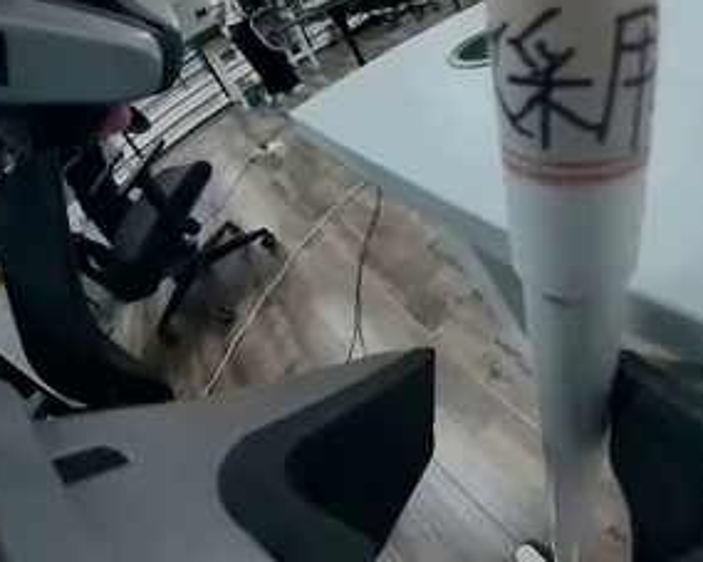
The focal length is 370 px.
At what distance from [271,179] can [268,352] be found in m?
1.24

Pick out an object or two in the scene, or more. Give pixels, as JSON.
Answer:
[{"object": "broom", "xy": [560, 50]}]

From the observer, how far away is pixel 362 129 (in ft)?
0.62

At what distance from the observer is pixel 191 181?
1418mm

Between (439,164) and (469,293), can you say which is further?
(469,293)

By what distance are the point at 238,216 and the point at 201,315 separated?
0.64m

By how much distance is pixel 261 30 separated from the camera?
3.21 m

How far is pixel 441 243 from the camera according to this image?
1164 mm

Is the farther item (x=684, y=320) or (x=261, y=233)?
(x=261, y=233)

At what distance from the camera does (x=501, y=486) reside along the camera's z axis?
2.272 feet

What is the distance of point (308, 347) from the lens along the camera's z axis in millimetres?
1222

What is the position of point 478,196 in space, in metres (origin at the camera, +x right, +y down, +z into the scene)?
(0.038, -0.026, 0.110)

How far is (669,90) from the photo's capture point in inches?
3.36

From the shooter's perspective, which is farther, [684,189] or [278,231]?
[278,231]

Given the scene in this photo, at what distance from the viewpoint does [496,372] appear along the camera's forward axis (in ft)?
2.70

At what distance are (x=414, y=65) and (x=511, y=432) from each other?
74.3 centimetres

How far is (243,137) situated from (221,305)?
6.696 ft

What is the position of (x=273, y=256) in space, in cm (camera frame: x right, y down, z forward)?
(-32.2, -9.6, 166.0)
